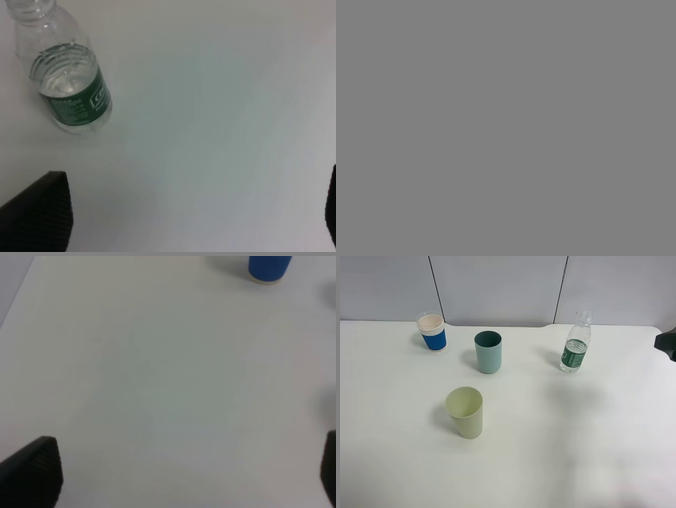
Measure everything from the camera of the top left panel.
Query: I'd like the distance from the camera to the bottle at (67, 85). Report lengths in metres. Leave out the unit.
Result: 0.300
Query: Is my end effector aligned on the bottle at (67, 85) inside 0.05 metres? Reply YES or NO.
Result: NO
